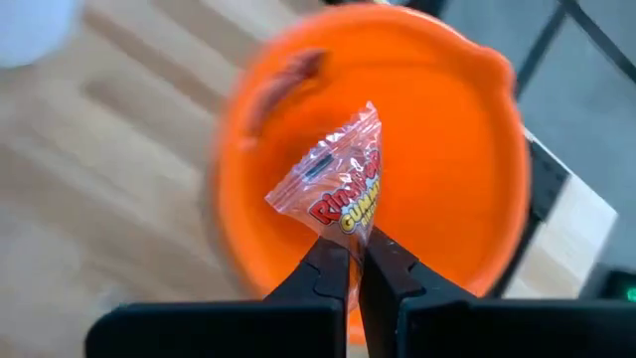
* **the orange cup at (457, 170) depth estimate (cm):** 21.0
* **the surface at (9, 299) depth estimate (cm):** 22.6
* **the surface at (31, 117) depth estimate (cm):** 23.0
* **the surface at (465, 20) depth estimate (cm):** 136.6
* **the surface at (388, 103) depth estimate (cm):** 23.2
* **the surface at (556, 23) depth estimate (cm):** 152.6
